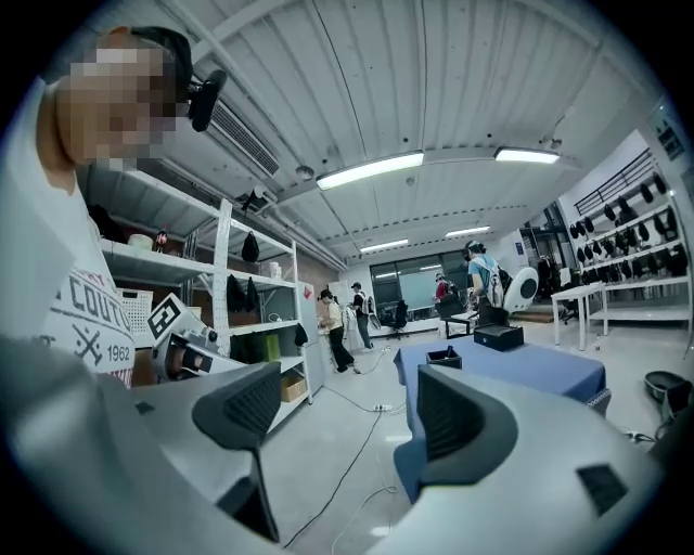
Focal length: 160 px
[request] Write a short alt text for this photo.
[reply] Fisheye gripper view of a busy workshop
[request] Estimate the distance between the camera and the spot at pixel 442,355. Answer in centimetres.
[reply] Depth: 42 cm.
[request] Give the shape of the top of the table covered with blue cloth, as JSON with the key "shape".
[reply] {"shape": "rectangular"}
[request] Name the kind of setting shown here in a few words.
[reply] An indoor workshop or lab
